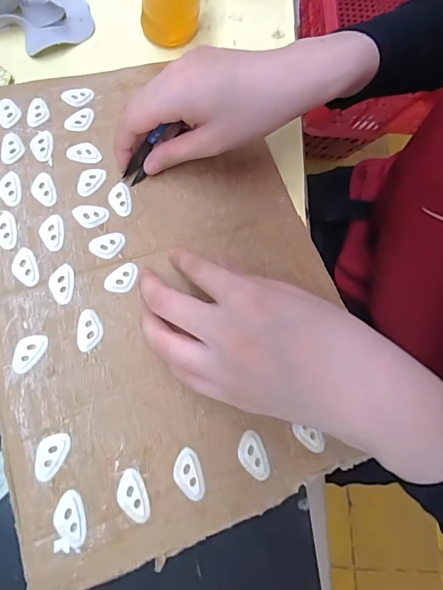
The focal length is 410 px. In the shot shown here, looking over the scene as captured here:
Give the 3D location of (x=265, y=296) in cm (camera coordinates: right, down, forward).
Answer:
(2.0, -0.4, 23.5)

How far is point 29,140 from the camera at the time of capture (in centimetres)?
26.8

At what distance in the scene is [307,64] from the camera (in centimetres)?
24.3

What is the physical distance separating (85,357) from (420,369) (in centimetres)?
18.6

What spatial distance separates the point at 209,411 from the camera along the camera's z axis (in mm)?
285

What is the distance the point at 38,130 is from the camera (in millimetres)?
271

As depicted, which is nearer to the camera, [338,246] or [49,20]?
[49,20]

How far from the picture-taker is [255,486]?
28.5 centimetres

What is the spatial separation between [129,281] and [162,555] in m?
0.154

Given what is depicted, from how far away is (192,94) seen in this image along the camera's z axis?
23.3 cm

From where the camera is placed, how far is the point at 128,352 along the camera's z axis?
27.4cm

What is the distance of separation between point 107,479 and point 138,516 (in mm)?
26

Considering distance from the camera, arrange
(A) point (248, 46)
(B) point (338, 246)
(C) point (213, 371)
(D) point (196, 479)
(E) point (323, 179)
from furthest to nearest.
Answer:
(E) point (323, 179) → (B) point (338, 246) → (A) point (248, 46) → (D) point (196, 479) → (C) point (213, 371)

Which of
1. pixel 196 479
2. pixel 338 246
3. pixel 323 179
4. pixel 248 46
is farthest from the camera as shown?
pixel 323 179

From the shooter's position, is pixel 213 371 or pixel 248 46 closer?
pixel 213 371

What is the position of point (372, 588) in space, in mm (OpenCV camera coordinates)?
(275, 557, 1067)

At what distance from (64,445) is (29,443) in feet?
0.067

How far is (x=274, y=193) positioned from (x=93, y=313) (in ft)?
0.558

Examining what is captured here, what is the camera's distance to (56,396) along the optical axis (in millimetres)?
258

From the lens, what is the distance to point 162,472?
271 mm

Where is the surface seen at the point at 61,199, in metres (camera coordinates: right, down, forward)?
(-0.118, -0.071, 0.272)

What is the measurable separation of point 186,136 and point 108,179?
0.069m
